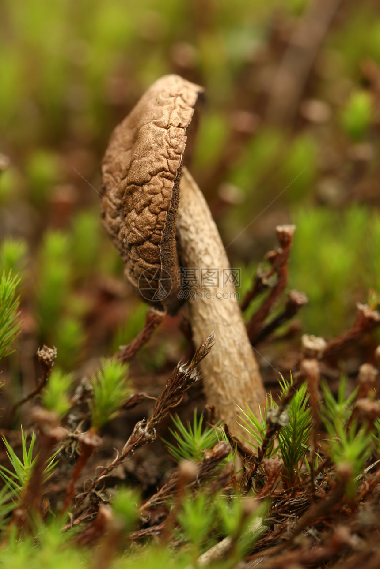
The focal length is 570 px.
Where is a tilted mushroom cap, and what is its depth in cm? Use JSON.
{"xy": [149, 188], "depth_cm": 10.6}
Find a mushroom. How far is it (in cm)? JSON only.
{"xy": [177, 237], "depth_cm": 12.2}
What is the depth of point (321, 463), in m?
0.104
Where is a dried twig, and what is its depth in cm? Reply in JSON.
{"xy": [158, 412], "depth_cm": 10.6}
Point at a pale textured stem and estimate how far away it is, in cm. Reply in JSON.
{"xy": [217, 313], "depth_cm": 12.2}
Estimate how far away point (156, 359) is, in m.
0.145
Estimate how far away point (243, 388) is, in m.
0.121
